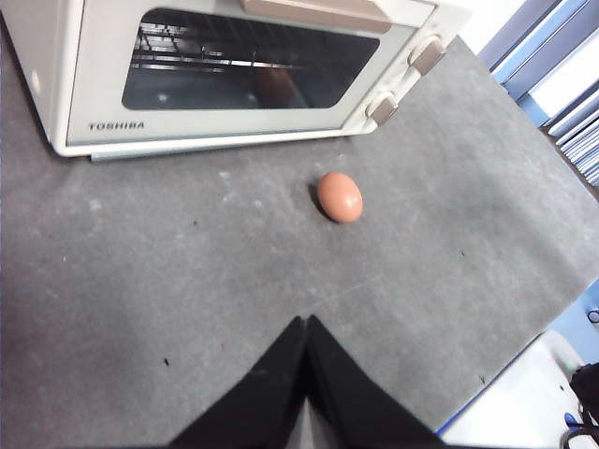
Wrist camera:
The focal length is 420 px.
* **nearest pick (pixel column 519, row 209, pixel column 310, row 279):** pixel column 310, row 279
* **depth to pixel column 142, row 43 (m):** 0.272
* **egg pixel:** column 339, row 196
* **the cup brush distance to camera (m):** Not in this picture.
